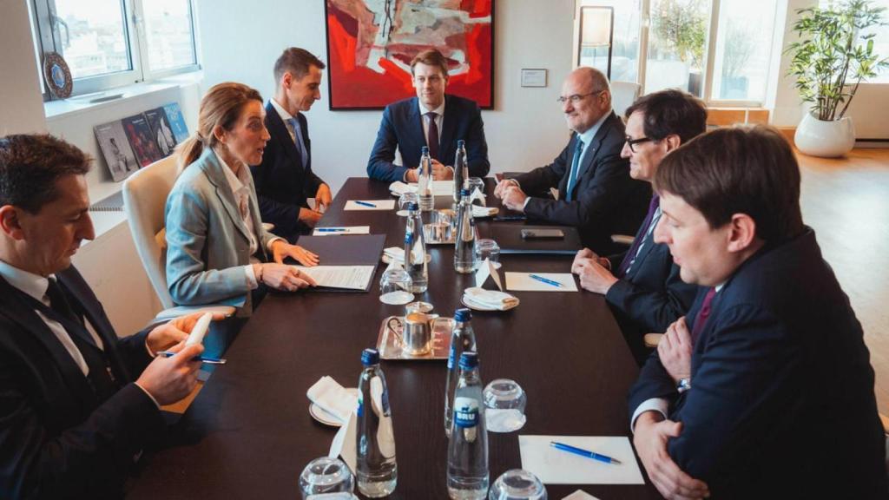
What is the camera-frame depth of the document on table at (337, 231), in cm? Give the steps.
Edges: (313, 231), (369, 229)
True size across the line of sight ≈ 22.5 cm
Apparent size = √((369 − 313)² + (231 − 229)²) = 56 px
Focal length ≈ 740 px
Depth = focal length × true size / apparent size = 740 × 22.5 / 56 = 297.3 cm
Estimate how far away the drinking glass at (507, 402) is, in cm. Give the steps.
Edges: (505, 378), (505, 433)
True size across the line of sight ≈ 11.1 cm
Apparent size = 433 − 378 = 55 px
Depth = focal length × true size / apparent size = 740 × 11.1 / 55 = 149.3 cm
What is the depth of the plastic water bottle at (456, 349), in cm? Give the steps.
Edges: (467, 307), (447, 434)
True size across the line of sight ≈ 25.1 cm
Apparent size = √((467 − 447)² + (434 − 307)²) = 129 px
Depth = focal length × true size / apparent size = 740 × 25.1 / 129 = 144.0 cm
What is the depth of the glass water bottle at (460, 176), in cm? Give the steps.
Edges: (459, 139), (459, 201)
True size across the line of sight ≈ 31.2 cm
Apparent size = 201 − 139 = 62 px
Depth = focal length × true size / apparent size = 740 × 31.2 / 62 = 372.4 cm
